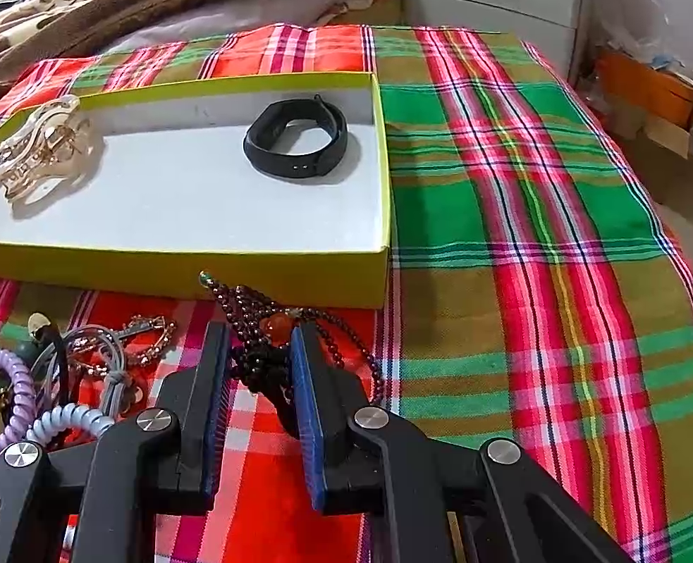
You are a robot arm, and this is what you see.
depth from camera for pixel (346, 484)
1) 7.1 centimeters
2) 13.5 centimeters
1
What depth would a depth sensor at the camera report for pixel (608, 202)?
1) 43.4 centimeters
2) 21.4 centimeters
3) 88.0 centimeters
2
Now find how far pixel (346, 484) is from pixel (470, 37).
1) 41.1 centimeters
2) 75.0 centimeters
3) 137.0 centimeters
1
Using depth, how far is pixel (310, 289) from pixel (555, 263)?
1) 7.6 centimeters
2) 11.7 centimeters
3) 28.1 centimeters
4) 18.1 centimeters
2
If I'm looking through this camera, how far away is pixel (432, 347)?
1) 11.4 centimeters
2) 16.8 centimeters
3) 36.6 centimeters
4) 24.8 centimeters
2
